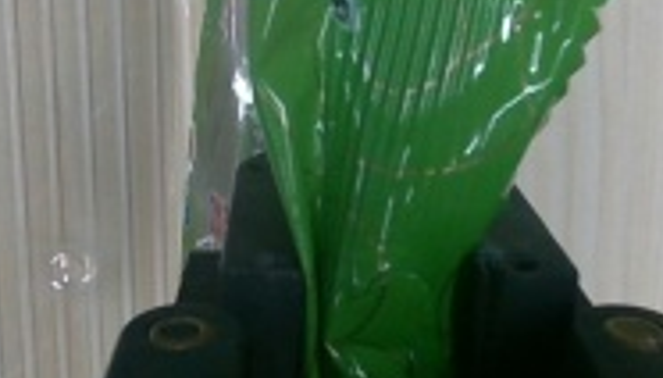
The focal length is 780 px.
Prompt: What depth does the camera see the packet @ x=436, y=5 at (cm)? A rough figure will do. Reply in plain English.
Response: The packet @ x=436, y=5 lies at roughly 7 centimeters from the camera.

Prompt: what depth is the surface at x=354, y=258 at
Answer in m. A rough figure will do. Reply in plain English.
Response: In this image, the depth of the surface at x=354, y=258 is roughly 0.08 meters.

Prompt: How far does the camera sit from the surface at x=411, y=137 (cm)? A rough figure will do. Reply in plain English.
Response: Measured from the camera, the surface at x=411, y=137 is 7 centimeters away.

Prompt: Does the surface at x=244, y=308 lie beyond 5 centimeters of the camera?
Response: yes

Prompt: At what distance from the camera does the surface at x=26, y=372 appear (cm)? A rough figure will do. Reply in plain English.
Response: Looking through the camera, the surface at x=26, y=372 is about 24 centimeters away.

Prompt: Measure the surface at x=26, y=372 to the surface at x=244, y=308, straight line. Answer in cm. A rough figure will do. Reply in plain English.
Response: As the crow flies, the surface at x=26, y=372 to the surface at x=244, y=308 is 19 centimeters.

